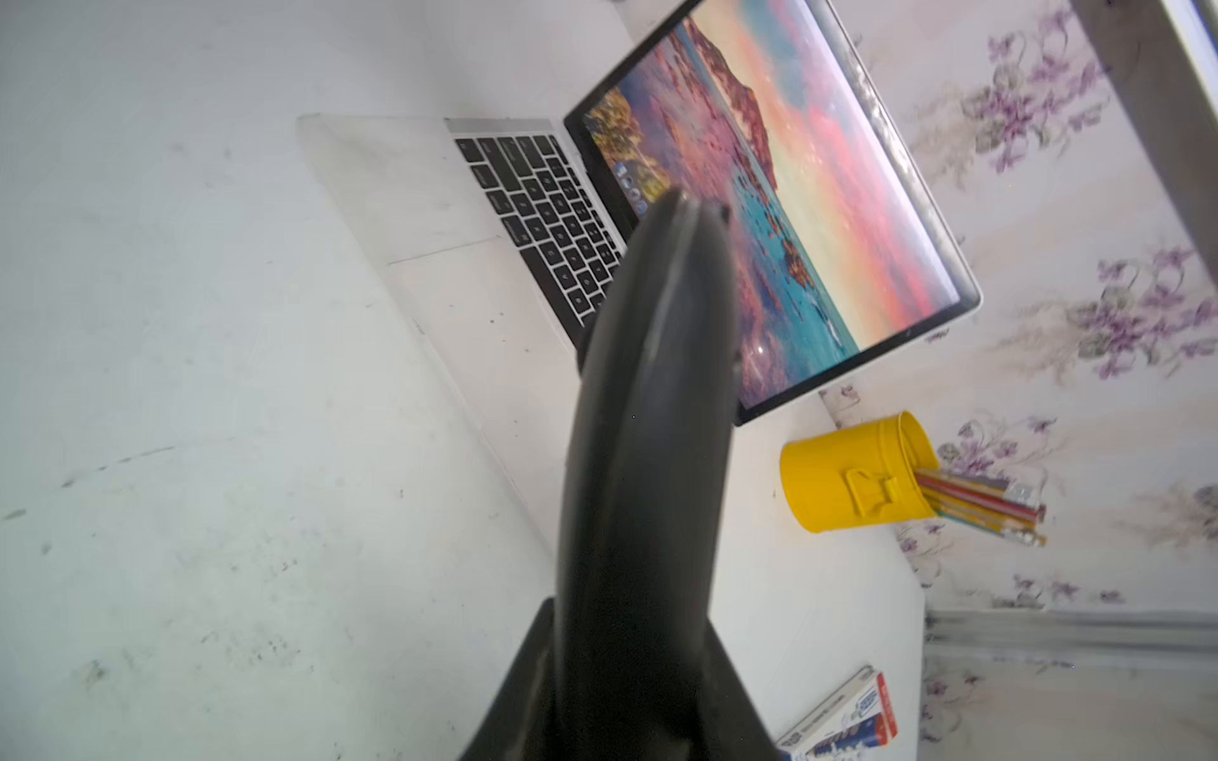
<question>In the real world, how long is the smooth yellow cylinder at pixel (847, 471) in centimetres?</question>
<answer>14.7 centimetres</answer>
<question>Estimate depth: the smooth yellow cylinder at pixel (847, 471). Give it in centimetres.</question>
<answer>38.3 centimetres</answer>
